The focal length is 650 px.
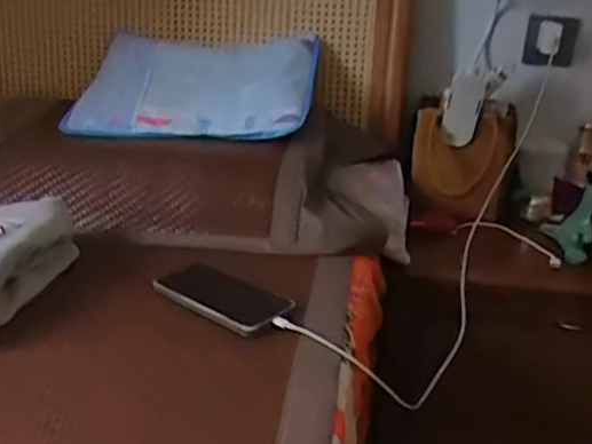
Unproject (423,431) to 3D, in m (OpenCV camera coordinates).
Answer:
(0.223, 0.368, 1.134)

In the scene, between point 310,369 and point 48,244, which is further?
point 48,244

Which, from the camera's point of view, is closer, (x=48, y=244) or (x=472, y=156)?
(x=48, y=244)

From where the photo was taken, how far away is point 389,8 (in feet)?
3.671

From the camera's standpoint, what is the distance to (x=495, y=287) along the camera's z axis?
93.8 centimetres

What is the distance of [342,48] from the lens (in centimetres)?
114.7

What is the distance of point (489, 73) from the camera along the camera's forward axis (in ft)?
3.581

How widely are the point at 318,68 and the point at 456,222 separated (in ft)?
1.203

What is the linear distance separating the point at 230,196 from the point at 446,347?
411 mm

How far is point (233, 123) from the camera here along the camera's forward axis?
3.341 ft

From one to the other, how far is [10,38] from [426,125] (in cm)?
93.5

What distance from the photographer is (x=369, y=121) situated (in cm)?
115.6

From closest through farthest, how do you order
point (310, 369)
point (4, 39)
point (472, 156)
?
point (310, 369)
point (472, 156)
point (4, 39)

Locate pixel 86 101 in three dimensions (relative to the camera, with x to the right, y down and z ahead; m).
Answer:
(-0.346, -0.199, 1.072)

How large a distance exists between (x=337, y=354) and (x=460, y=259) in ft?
1.300

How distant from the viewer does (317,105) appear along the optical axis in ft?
3.776

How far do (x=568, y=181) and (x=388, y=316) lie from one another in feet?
1.145

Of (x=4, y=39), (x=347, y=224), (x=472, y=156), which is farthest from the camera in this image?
(x=4, y=39)

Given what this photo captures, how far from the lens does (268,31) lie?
1175 millimetres

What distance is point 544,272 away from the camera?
3.057 feet

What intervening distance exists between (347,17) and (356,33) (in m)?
0.034

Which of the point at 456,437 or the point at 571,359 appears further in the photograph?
the point at 456,437

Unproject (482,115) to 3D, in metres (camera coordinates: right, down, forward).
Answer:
(0.302, -0.173, 1.047)
